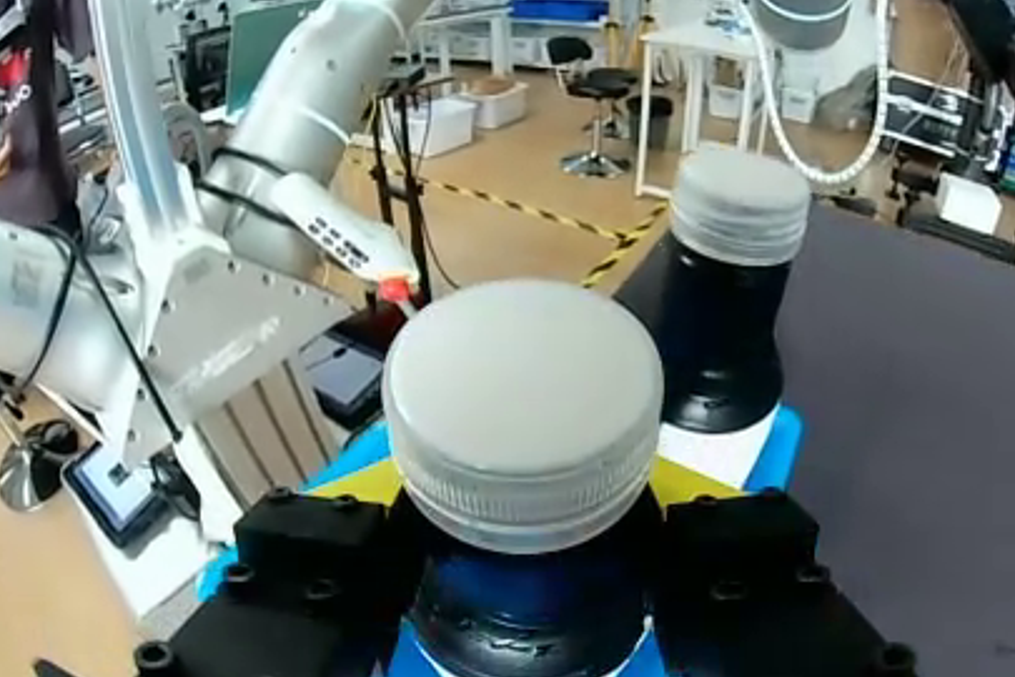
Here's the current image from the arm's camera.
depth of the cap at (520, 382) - 3 inches
